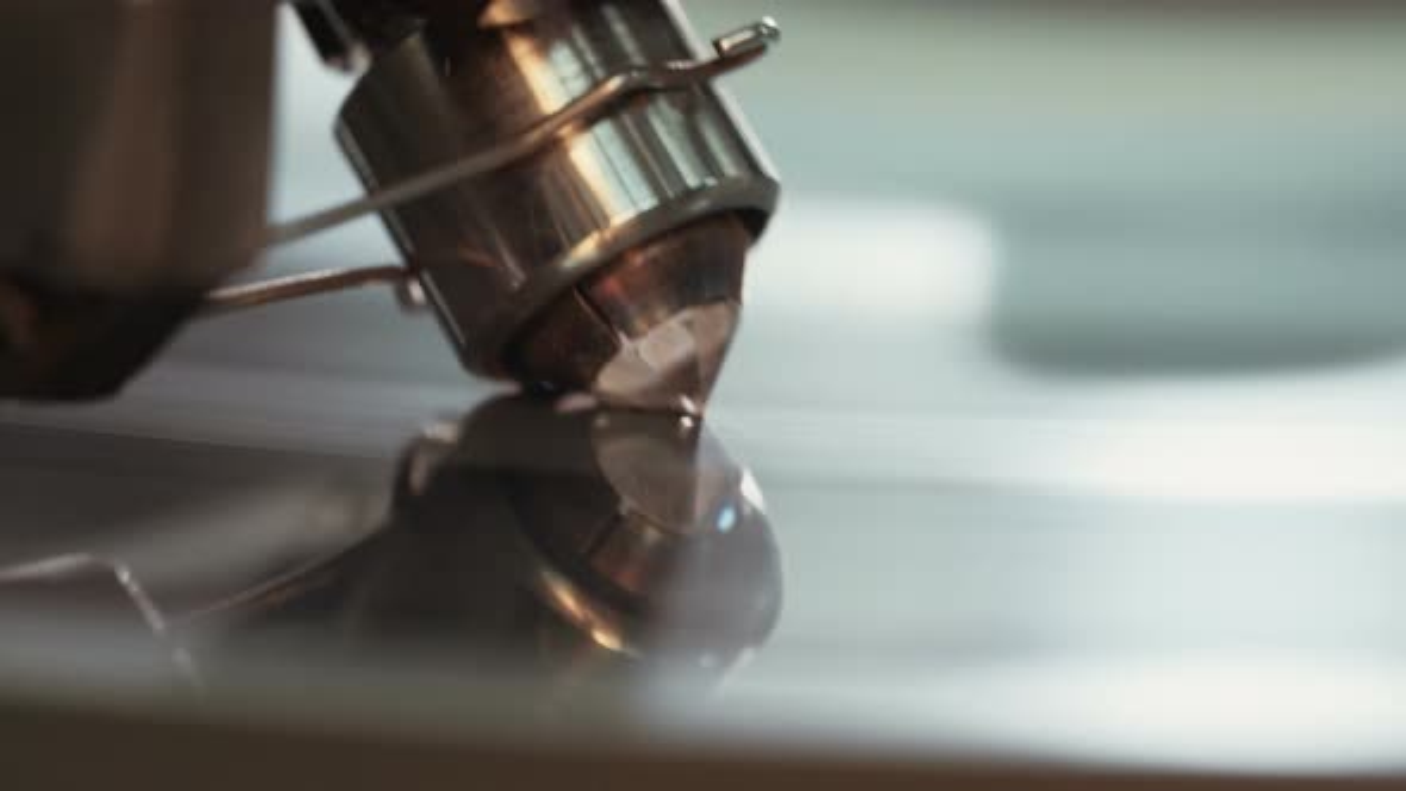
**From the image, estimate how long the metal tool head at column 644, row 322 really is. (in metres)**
0.013 m

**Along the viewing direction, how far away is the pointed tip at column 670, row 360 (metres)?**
0.157 m

